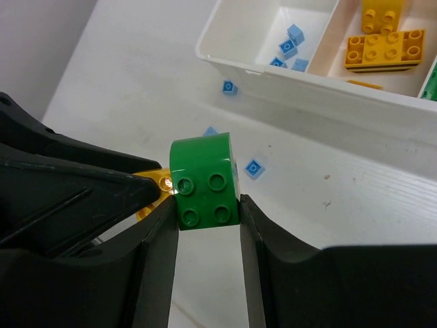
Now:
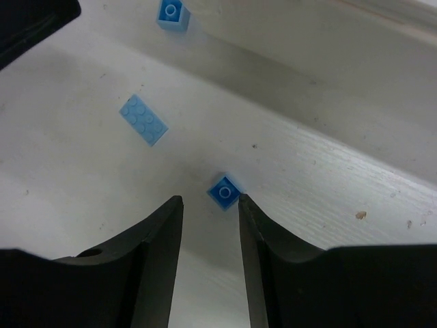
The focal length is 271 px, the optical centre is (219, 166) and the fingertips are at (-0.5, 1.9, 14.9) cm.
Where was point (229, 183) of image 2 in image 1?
[256, 163]
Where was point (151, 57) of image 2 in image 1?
[219, 108]
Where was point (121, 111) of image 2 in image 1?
[203, 134]
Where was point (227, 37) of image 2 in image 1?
[256, 95]
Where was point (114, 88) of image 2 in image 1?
[201, 124]
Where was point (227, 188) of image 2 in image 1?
[254, 165]
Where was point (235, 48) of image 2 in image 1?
[260, 100]
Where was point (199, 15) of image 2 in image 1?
[242, 87]
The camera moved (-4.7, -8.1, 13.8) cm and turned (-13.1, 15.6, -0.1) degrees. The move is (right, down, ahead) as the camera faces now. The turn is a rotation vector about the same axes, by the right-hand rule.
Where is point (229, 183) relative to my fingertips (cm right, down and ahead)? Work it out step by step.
Same point in image 1: (256, 163)
Lens distortion: small
Without the rotation = (256, 163) rotated by (13.1, -15.6, 0.1) degrees = (181, 99)
Disparity in y = 99 - 183 = -84 px
Pixels from centre = 99 - 166 = -67 px
Depth = (focal length × move down - pixels from centre × move ahead) / disparity = (271 × (-8.1) - (-67) × 13.8) / (-84) = (-2195.1 - (-924.6)) / (-84) = -1270.5 / (-84) = 15.1 cm
Right of the camera = (x - centre x) × depth / focal length = (229 - 219) × 15.1 / 271 = 0.6 cm
Down from the camera = (y - centre y) × depth / focal length = (183 - 166) × 15.1 / 271 = 0.9 cm
Offset = (right, down, depth) - fingertips = (0.6, 0.9, 15.1) - (-0.5, 1.9, 14.9) = (1.1, -1.0, 0.2) cm
Between the fingers? maybe
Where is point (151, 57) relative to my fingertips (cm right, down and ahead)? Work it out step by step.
Same point in image 1: (219, 108)
Lens distortion: small
Without the rotation = (219, 108) rotated by (13.1, -15.6, 0.1) degrees = (140, 34)
Disparity in y = 34 - 57 = -23 px
Pixels from centre = 34 - 166 = -132 px
Depth = (focal length × move down - pixels from centre × move ahead) / disparity = (271 × (-8.1) - (-132) × 13.8) / (-23) = (-2195.1 - (-1821.6)) / (-23) = -373.5 / (-23) = 16.2 cm
Right of the camera = (x - centre x) × depth / focal length = (151 - 219) × 16.2 / 271 = -4.1 cm
Down from the camera = (y - centre y) × depth / focal length = (57 - 166) × 16.2 / 271 = -6.5 cm
Offset = (right, down, depth) - fingertips = (-4.1, -6.5, 16.2) - (-0.5, 1.9, 14.9) = (-3.6, -8.4, 1.3) cm
Between the fingers? no
